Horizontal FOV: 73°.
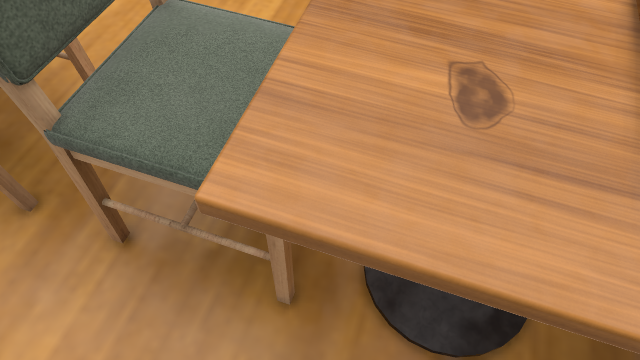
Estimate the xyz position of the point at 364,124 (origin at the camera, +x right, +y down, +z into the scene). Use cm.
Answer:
(4.6, -5.8, 45.0)

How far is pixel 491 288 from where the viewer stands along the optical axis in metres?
0.35

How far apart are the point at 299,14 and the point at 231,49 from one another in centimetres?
97.4

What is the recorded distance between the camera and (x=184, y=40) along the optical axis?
2.910 feet

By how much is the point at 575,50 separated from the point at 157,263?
102.1cm

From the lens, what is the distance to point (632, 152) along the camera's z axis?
442 millimetres

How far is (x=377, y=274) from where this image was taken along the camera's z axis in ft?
3.64

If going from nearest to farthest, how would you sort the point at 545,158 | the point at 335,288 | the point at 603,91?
the point at 545,158 < the point at 603,91 < the point at 335,288

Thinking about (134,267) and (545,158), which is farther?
(134,267)

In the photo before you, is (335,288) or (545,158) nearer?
(545,158)

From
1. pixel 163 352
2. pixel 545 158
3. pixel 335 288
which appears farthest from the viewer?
pixel 335 288

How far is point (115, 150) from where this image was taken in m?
0.74

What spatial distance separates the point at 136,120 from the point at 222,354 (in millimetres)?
575

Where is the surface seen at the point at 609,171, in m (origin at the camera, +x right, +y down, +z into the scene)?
(0.287, -0.008, 0.427)

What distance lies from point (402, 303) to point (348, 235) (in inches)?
29.96

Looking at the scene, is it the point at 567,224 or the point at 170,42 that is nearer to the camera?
the point at 567,224

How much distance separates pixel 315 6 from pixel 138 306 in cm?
85.5

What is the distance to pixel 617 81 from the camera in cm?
50.3

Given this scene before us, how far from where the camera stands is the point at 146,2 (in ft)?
5.76

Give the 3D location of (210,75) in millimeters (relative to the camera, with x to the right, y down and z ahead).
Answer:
(-212, -203, 835)

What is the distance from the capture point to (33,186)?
1.24 m

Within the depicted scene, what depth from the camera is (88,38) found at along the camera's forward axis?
1618 millimetres

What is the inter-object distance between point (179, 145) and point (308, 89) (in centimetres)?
34.4
